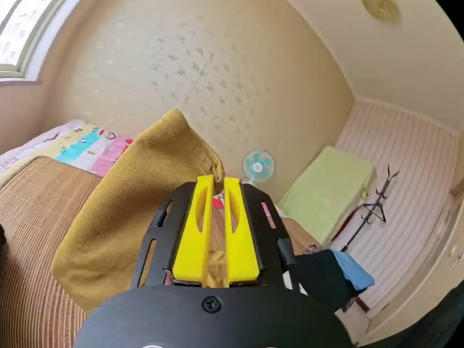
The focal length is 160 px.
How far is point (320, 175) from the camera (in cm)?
207.1
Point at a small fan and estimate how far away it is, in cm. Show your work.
Location: (258, 167)
Edges: (251, 151), (266, 181)
Span in pixels = √((266 - 251)² + (181 - 151)²) = 34 px
Actual span ≈ 33.7 cm
Distance from the camera = focal length × actual span / span in pixels = 160 × 33.7 / 34 = 158.6 cm
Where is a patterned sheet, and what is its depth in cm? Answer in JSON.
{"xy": [87, 147], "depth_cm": 76.8}
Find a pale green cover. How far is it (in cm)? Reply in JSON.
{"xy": [330, 186], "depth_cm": 188.6}
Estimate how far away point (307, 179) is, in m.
2.21
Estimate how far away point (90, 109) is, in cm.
103.9
